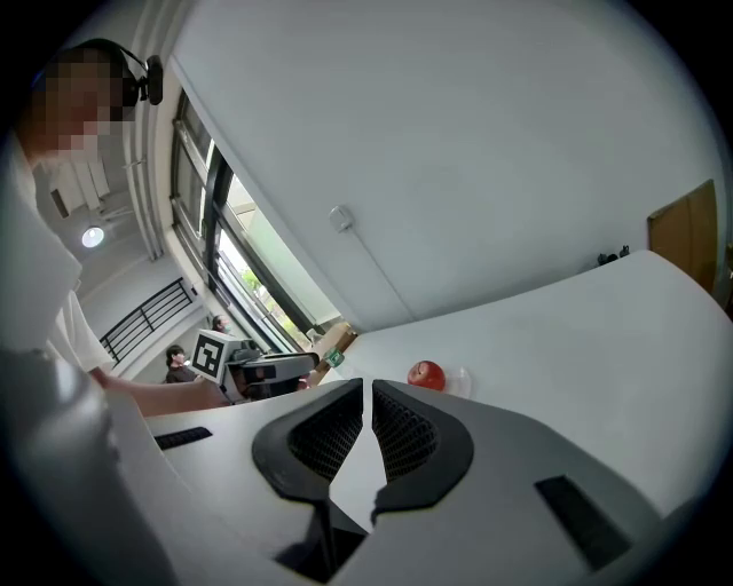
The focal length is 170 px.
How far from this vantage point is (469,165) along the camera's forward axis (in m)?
0.385

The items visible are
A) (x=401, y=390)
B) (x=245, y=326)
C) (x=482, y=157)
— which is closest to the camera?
(x=401, y=390)

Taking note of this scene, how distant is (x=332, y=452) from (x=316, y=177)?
779mm

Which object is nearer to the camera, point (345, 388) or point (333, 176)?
point (345, 388)

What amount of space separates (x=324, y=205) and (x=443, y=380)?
71.6 cm

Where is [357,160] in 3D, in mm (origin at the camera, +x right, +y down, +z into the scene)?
(-33, -451, 509)

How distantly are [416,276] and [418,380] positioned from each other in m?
0.418

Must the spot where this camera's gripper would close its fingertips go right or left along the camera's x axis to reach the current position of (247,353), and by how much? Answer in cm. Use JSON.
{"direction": "left", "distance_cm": 18.0}

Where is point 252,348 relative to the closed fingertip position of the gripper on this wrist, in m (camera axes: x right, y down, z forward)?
(-0.184, 0.040, 0.144)

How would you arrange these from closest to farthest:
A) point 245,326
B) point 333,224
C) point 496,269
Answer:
point 496,269 → point 333,224 → point 245,326

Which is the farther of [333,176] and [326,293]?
[326,293]

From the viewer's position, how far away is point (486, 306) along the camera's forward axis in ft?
1.450

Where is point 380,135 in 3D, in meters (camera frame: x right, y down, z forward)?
(0.042, -0.495, 0.435)

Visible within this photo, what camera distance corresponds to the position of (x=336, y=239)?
0.721m

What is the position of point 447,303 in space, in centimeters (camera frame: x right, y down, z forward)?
(31.4, 4.5, 64.7)

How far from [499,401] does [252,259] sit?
6.405 ft

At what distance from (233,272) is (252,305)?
0.526 metres

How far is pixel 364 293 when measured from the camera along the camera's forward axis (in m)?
0.808

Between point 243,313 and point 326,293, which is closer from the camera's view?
point 326,293

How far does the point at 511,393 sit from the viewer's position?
223mm

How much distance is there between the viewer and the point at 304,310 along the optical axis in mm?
1697

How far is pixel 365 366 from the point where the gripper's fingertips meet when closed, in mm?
543

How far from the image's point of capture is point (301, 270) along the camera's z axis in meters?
1.379

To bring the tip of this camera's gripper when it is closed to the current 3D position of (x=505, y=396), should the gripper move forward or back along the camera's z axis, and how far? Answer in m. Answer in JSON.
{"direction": "forward", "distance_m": 0.119}

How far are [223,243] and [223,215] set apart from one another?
0.657 meters

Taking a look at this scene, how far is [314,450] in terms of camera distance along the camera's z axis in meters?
0.061

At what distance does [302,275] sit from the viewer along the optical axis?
1.406 metres
